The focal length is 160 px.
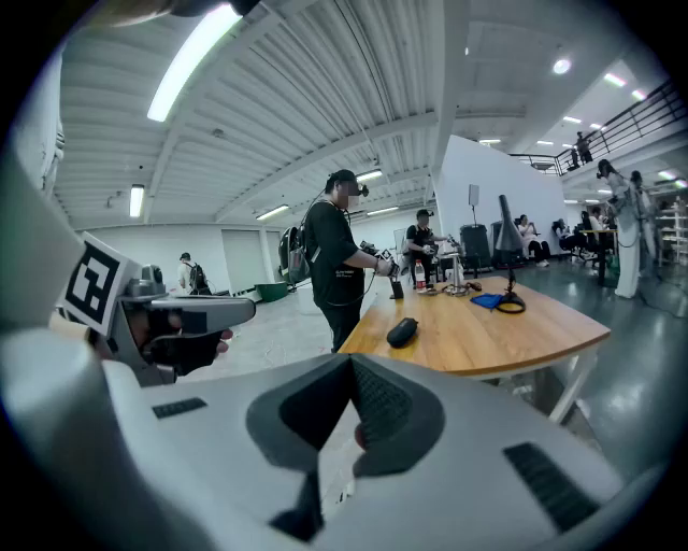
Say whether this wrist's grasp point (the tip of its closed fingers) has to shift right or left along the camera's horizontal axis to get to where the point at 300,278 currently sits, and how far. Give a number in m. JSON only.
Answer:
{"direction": "left", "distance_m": 0.327}

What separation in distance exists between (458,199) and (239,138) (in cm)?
418.3

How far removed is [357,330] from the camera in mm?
696

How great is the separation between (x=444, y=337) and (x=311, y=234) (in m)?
0.876

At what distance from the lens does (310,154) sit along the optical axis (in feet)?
7.567

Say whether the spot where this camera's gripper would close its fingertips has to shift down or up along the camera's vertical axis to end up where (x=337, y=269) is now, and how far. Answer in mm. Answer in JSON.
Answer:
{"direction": "up", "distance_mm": 81}

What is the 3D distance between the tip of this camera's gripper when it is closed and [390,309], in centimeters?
81.7

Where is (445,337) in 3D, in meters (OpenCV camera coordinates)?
(0.336, 0.223, 0.504)

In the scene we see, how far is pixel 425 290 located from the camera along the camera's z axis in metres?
1.042

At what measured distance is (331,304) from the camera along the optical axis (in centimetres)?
100.7

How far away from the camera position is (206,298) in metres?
0.114

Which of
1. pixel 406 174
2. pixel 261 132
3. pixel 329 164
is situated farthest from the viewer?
pixel 406 174

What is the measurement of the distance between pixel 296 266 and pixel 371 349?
722mm

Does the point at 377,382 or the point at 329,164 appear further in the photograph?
the point at 329,164

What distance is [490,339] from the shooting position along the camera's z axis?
16.13 inches

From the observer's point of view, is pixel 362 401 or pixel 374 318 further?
pixel 374 318

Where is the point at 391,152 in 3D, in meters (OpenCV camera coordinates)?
(0.800, -2.351, 2.644)

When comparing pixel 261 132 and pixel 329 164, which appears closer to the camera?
pixel 261 132

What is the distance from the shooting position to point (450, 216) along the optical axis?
310.5cm

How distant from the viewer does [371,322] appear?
75.9 cm

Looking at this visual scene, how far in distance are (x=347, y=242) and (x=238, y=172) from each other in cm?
288.4

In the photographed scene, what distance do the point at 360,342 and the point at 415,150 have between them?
11.741 ft

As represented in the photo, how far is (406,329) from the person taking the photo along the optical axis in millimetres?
538

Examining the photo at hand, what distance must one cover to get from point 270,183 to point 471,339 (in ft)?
11.799

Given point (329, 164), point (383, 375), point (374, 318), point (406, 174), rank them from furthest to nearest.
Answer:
1. point (406, 174)
2. point (329, 164)
3. point (374, 318)
4. point (383, 375)

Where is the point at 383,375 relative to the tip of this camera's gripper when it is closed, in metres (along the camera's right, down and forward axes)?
(0.023, -0.003, -0.034)

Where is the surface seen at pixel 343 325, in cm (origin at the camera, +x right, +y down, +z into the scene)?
(-4.5, 33.9, 104.0)
